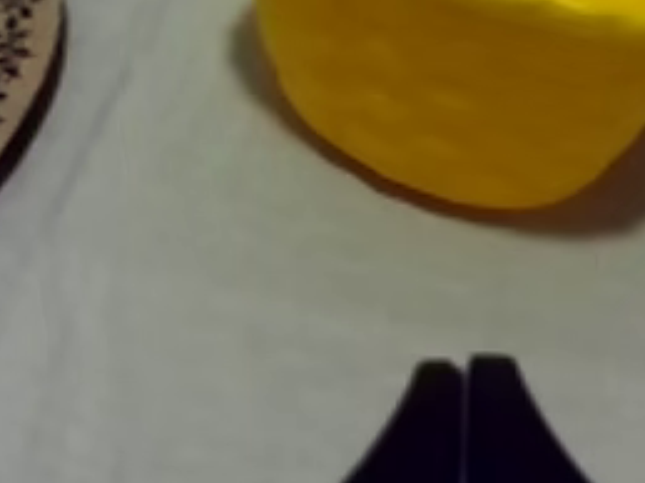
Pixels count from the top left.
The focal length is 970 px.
the spot at pixel column 621, row 190 depth:
34.5 cm
depth reading for the spot at pixel column 432, row 300:
31.2 cm
farther one between the spot at pixel column 641, row 474 and the spot at pixel column 511, row 225:
the spot at pixel column 511, row 225
the spot at pixel column 506, row 168 camera range:
30.9 cm
depth reading for the spot at pixel column 113, row 205:
33.1 cm
depth to the spot at pixel column 339, row 364:
29.6 cm
